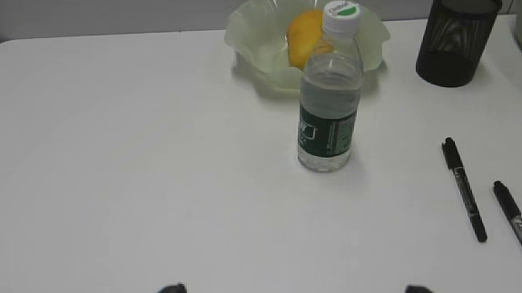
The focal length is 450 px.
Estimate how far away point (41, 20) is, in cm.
63.5
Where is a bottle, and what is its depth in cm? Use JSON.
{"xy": [332, 78], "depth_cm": 40.4}
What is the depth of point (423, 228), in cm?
44.4
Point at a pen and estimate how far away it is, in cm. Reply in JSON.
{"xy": [507, 204], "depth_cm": 45.7}
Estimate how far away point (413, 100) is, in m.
0.58
